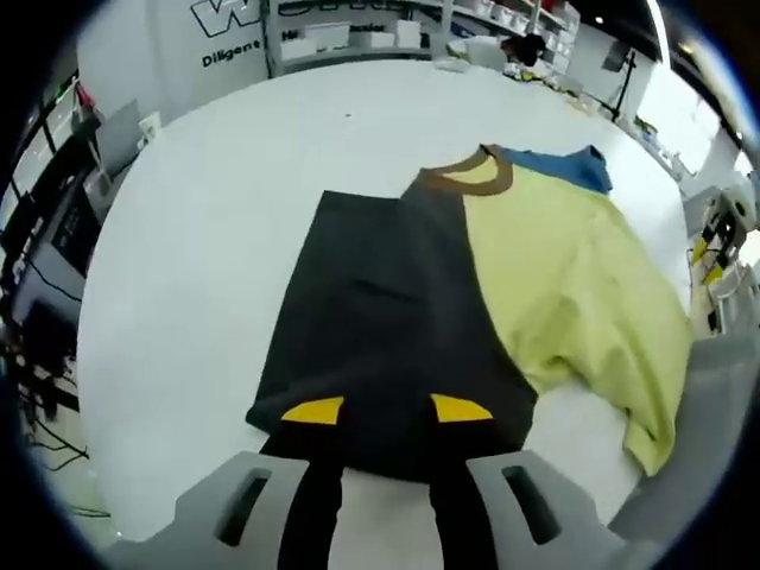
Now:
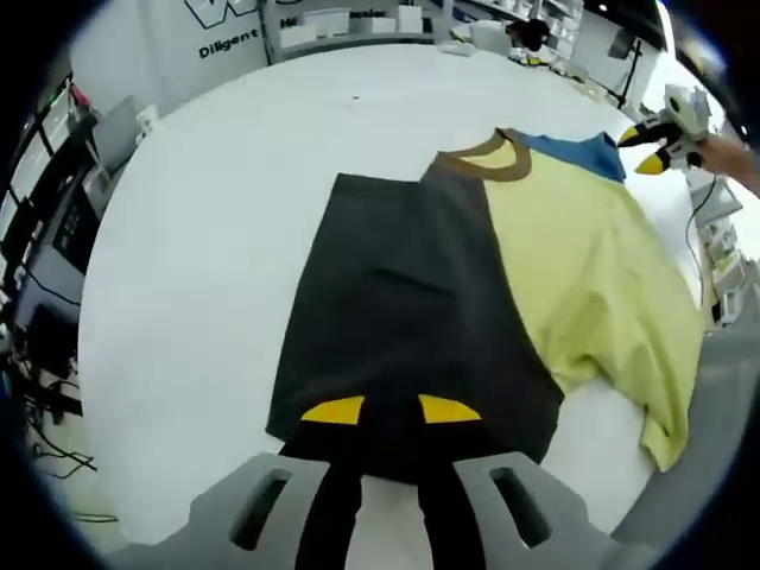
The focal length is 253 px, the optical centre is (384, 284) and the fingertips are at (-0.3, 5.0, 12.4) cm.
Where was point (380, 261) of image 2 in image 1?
[360, 273]
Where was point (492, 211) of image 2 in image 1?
[469, 225]
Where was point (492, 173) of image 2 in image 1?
[472, 188]
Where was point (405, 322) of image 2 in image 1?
[380, 326]
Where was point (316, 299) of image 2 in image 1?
[301, 307]
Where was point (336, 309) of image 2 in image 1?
[317, 315]
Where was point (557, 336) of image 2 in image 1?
[529, 339]
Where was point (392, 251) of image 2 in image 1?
[372, 263]
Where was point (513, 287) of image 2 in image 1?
[486, 295]
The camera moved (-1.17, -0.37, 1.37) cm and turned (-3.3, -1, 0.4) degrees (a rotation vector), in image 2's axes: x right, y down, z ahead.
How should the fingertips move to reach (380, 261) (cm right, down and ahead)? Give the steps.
Same point in image 1: (360, 273)
Lens distortion: small
Corrected for the turn = (360, 273) rotated by (3.3, 1, -0.4) degrees = (364, 259)
Disparity in x = 364 - 380 = -16 px
Pixels from centre = 364 - 384 = -20 px
Depth = (focal length * move right - pixels from centre * move ahead) / disparity = (253 * (-1.17) - (-20) * 1.37) / (-16) = (-296.01 - (-27.4)) / (-16) = -268.61 / (-16) = 16.8 cm
Right of the camera = (x - centre x) * depth / focal length = (380 - 384) * 16.8 / 253 = -0.3 cm
Down from the camera = (y - centre y) * depth / focal length = (261 - 284) * 16.8 / 253 = -1.5 cm
Offset = (right, down, depth) - fingertips = (-0.3, -1.5, 16.8) - (-0.3, 5.0, 12.4) = (0.0, -6.5, 4.4) cm
Between the fingers? no
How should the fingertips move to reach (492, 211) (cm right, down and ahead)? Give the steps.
Same point in image 1: (469, 225)
Lens distortion: too large to triangulate
Depth ≈ 18.4 cm
Right of the camera ≈ 8.6 cm
Down from the camera ≈ -5.8 cm
Offset = (right, down, depth) - fingertips = (8.6, -5.8, 18.4) - (-0.3, 5.0, 12.4) = (8.9, -10.8, 6.0) cm
Between the fingers? no
